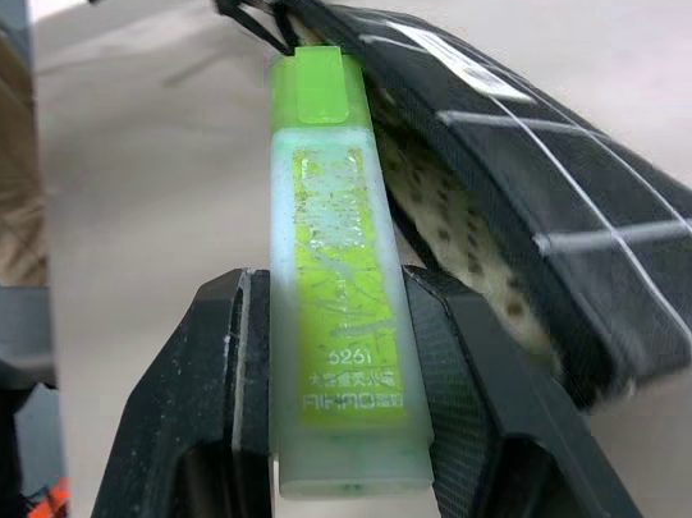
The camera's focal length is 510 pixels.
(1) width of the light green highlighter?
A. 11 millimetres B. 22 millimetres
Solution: B.
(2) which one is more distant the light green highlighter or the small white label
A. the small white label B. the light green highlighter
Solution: A.
